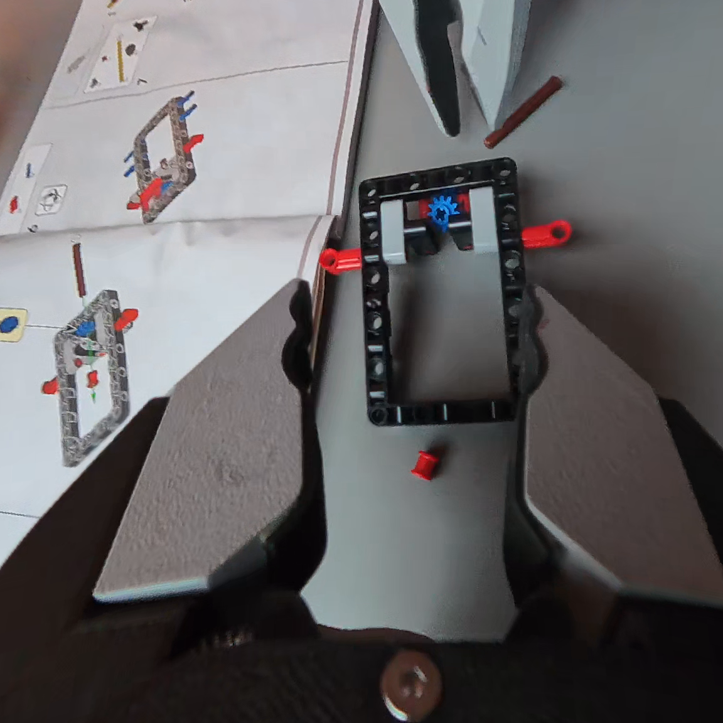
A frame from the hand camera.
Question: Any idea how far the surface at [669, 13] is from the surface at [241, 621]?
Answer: 26 cm

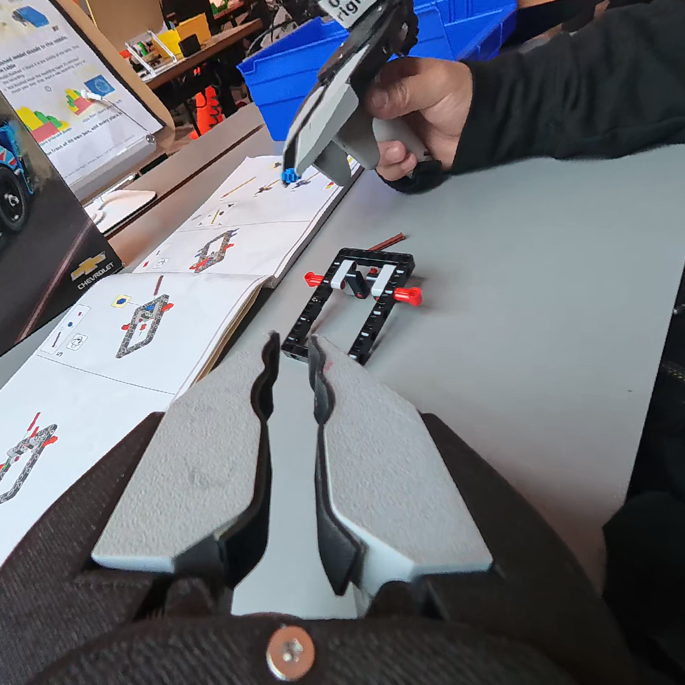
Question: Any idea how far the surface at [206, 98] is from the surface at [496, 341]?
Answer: 236 cm

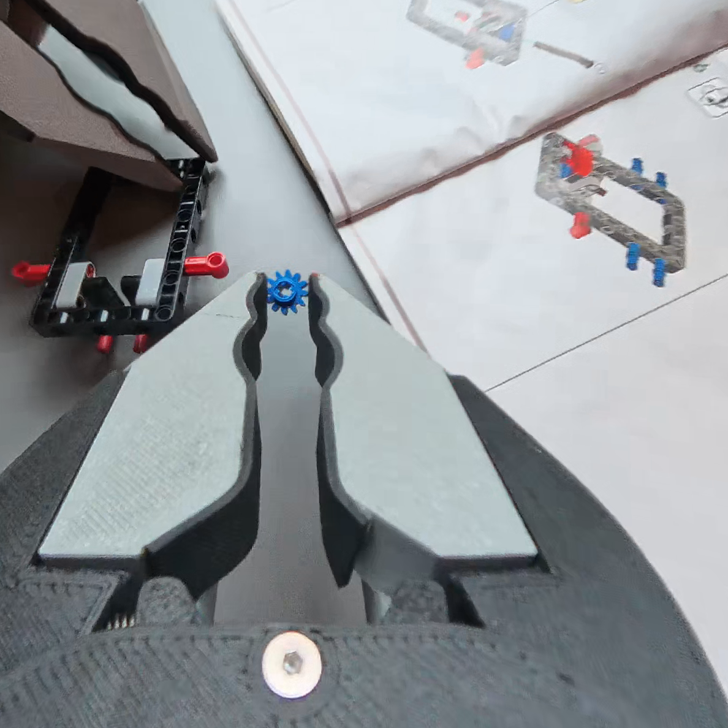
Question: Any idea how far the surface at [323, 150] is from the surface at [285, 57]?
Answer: 6 cm

